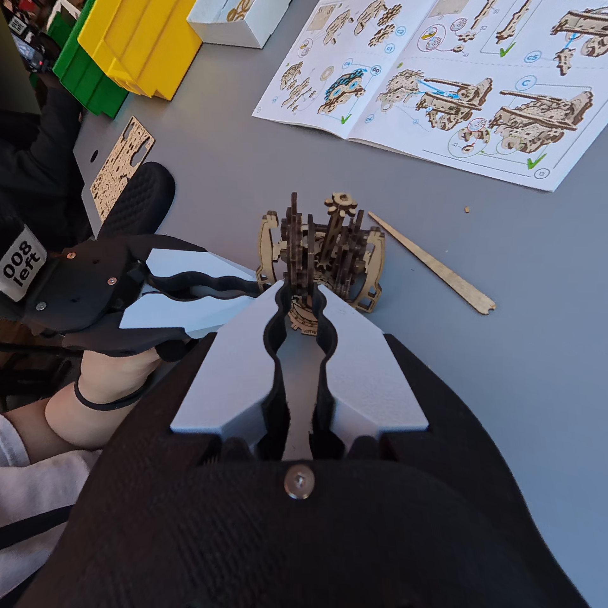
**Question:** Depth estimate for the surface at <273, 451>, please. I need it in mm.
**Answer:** 185

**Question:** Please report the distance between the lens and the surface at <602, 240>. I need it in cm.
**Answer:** 12.5

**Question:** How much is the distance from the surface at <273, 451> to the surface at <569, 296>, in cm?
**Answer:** 19.9

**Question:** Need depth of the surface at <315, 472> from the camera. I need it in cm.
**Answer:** 5.2

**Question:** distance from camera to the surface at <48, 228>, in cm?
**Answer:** 96.5

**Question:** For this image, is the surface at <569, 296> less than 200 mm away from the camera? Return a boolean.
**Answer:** true

